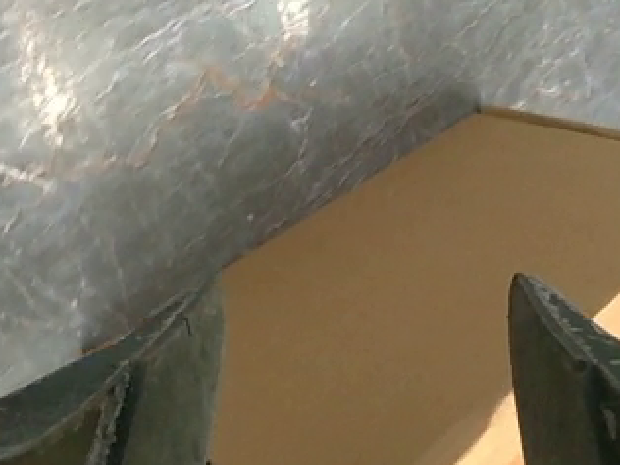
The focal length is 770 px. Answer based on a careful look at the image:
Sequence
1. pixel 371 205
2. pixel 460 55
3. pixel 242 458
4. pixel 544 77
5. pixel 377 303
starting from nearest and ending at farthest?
1. pixel 242 458
2. pixel 377 303
3. pixel 371 205
4. pixel 460 55
5. pixel 544 77

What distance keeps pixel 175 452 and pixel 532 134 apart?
0.234m

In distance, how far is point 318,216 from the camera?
0.304m

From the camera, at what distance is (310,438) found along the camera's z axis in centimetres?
20.4

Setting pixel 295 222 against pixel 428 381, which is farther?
pixel 295 222

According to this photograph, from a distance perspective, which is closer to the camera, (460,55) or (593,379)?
(593,379)

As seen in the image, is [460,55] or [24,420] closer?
[24,420]

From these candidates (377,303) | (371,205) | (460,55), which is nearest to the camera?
(377,303)

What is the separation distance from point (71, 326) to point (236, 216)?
6.7 centimetres

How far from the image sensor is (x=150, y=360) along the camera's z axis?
0.103 metres

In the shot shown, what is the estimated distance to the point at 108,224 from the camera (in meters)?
0.255

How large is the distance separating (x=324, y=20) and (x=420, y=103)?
0.214 feet

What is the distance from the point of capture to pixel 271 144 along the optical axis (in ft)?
0.927

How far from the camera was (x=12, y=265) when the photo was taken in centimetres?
24.1

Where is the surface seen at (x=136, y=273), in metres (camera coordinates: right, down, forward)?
(-0.058, 0.014, 0.268)

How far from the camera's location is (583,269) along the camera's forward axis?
8.96 inches

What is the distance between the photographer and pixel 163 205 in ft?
0.867

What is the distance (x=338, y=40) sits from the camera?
28.4cm

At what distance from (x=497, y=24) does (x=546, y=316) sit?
0.808 ft

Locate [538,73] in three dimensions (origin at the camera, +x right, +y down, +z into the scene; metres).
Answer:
(0.111, -0.077, 0.364)

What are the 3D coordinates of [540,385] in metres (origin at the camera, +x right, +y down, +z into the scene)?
(0.035, 0.023, 0.116)

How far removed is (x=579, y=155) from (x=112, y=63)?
16.9cm

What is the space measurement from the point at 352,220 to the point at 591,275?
9.8 centimetres
